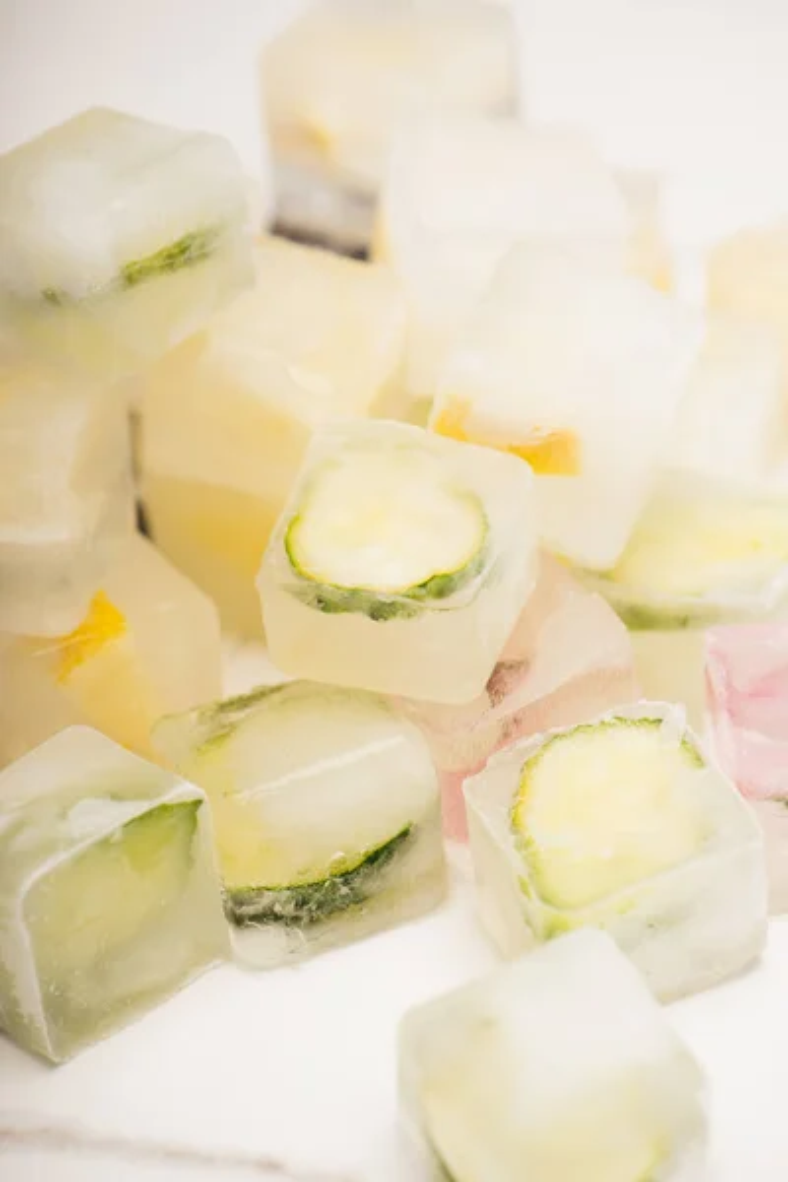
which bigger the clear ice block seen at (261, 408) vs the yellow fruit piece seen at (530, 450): the clear ice block
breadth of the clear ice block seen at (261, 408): 1.0 inches
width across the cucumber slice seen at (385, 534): 0.8 inches
